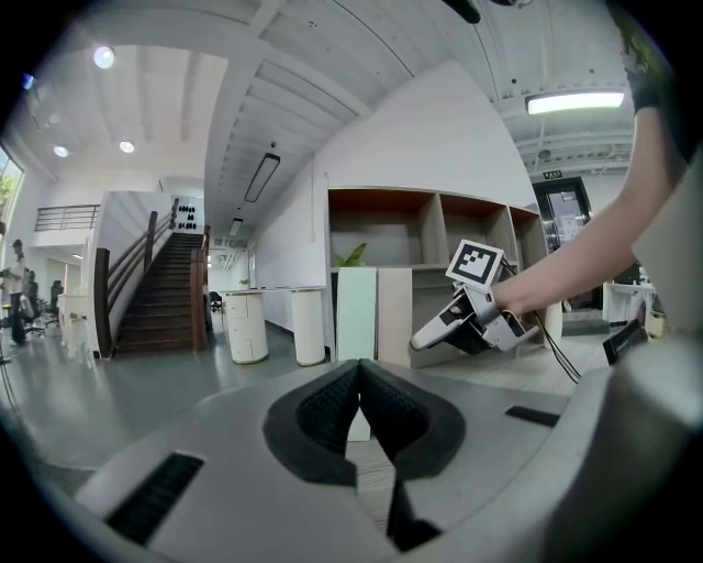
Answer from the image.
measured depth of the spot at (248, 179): 2.245 m
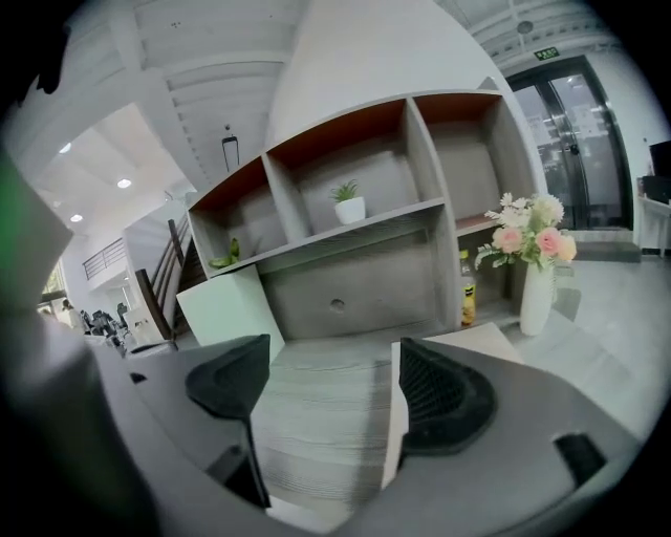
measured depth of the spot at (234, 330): 0.358 m
